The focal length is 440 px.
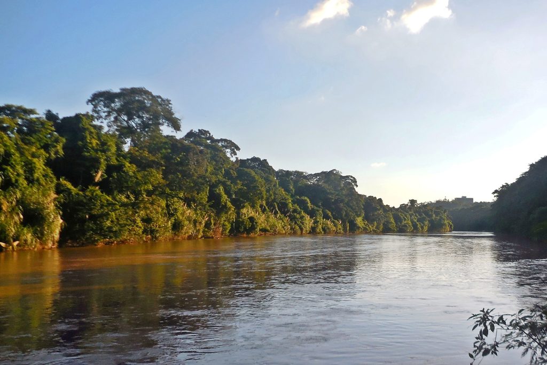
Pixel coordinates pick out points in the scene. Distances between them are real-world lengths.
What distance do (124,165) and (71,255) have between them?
1421cm

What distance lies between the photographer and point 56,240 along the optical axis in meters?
28.8

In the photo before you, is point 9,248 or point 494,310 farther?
point 9,248

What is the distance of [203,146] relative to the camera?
5631cm

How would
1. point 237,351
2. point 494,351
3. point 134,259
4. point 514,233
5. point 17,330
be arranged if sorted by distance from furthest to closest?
1. point 514,233
2. point 134,259
3. point 17,330
4. point 237,351
5. point 494,351

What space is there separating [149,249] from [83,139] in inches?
449

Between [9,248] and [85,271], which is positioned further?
[9,248]

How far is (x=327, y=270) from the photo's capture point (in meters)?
17.6

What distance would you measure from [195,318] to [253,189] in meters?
51.6

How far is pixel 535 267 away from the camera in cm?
1827

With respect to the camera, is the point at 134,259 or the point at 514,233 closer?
the point at 134,259

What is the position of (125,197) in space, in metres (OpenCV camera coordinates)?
(-12.12, 1.27, 36.31)

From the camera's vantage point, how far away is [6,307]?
943 cm

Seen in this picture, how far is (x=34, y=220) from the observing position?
86.9ft

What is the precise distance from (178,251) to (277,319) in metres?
20.0

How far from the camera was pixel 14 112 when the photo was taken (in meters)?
29.4

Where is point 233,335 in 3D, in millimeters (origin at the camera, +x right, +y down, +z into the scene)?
(-646, 2481, 7188)

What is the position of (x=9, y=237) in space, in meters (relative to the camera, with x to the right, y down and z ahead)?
(-14.47, 2.98, 24.23)

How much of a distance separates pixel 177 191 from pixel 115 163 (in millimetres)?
9574

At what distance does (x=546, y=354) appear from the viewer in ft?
15.5

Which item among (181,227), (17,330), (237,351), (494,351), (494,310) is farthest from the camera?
(181,227)

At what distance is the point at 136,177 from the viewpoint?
3697cm

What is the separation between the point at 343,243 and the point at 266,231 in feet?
82.4
